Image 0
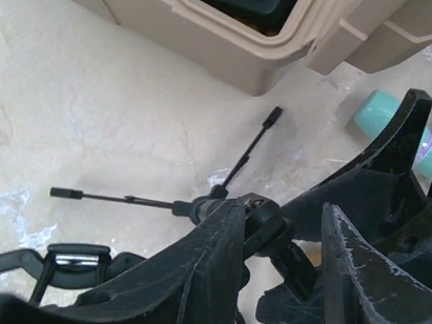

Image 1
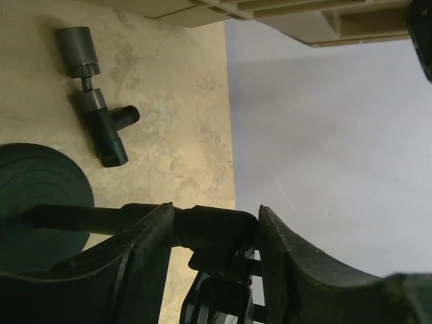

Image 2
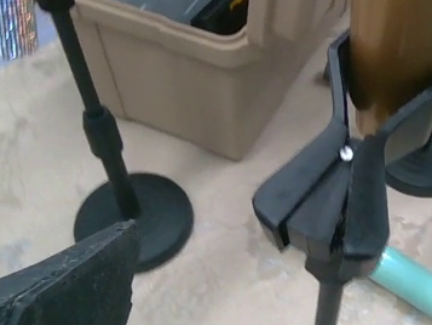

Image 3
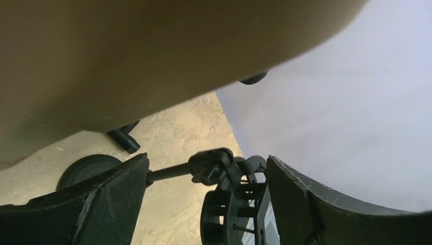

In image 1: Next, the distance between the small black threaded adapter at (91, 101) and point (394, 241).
52.4 centimeters
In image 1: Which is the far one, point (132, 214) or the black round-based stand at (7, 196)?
the black round-based stand at (7, 196)
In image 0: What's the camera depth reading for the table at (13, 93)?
43.4 centimeters
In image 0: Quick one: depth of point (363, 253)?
9.6 centimeters
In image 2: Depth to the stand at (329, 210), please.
14.9 centimeters
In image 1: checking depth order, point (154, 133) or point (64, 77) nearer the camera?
point (64, 77)
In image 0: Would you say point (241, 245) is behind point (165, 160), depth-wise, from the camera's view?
no
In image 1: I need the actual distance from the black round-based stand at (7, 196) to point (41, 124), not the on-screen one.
6.8 centimeters
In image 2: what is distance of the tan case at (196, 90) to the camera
49.2 centimeters
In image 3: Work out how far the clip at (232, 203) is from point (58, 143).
29.3 centimeters
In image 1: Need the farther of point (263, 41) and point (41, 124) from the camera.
point (263, 41)
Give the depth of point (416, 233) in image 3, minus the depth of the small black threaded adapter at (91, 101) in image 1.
-22.9 centimeters
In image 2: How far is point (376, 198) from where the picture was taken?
14.5 centimeters
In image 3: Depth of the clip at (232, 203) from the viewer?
16.9 centimeters
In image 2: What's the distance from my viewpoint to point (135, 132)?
60.4 centimeters
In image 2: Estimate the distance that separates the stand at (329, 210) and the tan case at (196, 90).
35.6 centimeters
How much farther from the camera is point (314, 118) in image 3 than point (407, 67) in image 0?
14.6 centimeters
